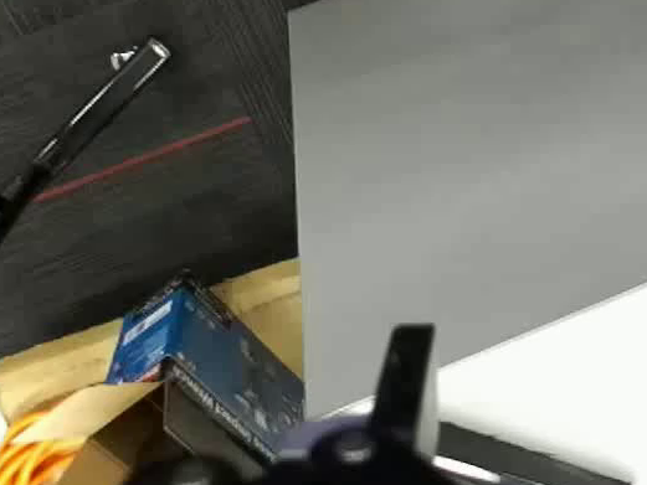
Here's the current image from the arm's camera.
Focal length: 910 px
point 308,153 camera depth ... 0.723m
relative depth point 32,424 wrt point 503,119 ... 0.525m
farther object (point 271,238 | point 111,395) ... Point 271,238
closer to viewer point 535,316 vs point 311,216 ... Point 535,316
